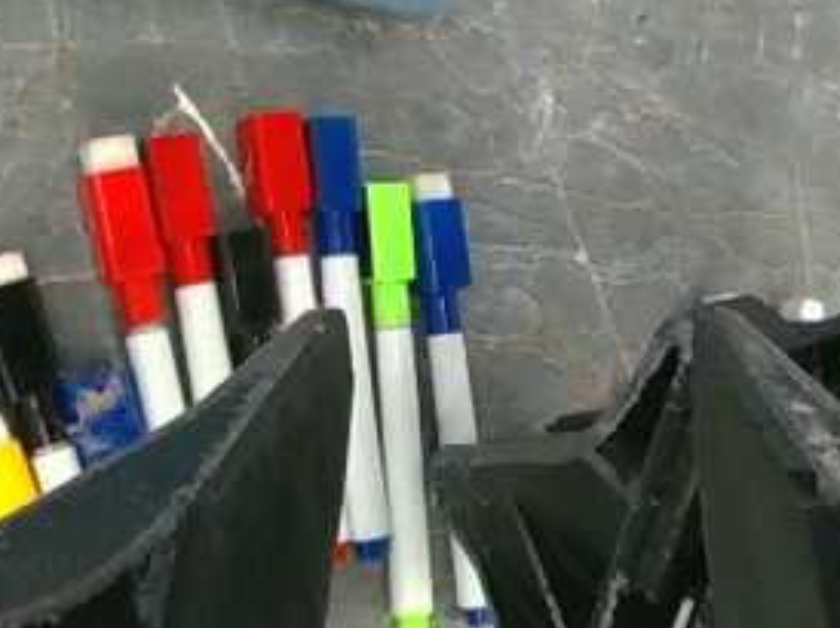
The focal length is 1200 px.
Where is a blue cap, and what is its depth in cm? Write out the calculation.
Pixel: (329, 133)
Endpoints: (332, 119), (343, 256)
Size in the image = √((343 − 332)² + (256 − 119)²) = 137 px
True size ≈ 3.3 cm
Depth = focal length × true size / size in the image = 1200 × 3.3 / 137 = 28.9 cm
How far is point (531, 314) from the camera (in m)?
0.319
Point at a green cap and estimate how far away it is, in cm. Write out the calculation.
Pixel: (390, 231)
Endpoints: (388, 181), (395, 325)
Size in the image = √((395 − 388)² + (325 − 181)²) = 144 px
True size ≈ 3.4 cm
Depth = focal length × true size / size in the image = 1200 × 3.4 / 144 = 28.3 cm
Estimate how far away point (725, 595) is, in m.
0.122
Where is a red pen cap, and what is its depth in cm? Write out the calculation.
Pixel: (121, 209)
Endpoints: (102, 137), (144, 326)
Size in the image = √((144 − 102)² + (326 − 137)²) = 194 px
True size ≈ 4.1 cm
Depth = focal length × true size / size in the image = 1200 × 4.1 / 194 = 25.4 cm
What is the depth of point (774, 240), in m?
0.368
